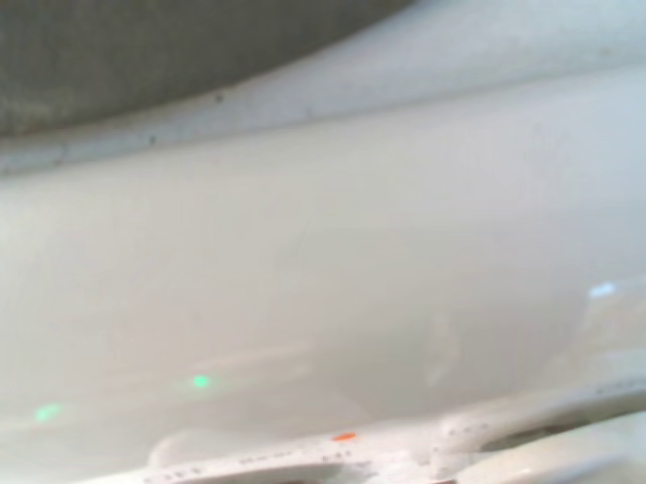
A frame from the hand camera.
Distance between the surface at (552, 96) and the surface at (196, 49) please
(in cm) Leave out the unit. 4.0
Distance between the surface at (343, 54) and the surface at (571, 16) please
(in cm) Leave out the unit. 2.6
Distance between the surface at (291, 68) and the surface at (111, 61) please
(in cm) Leave out the unit. 1.9
Estimate the camera's range to the surface at (571, 16). (in cm) Leave out the unit. 6.9
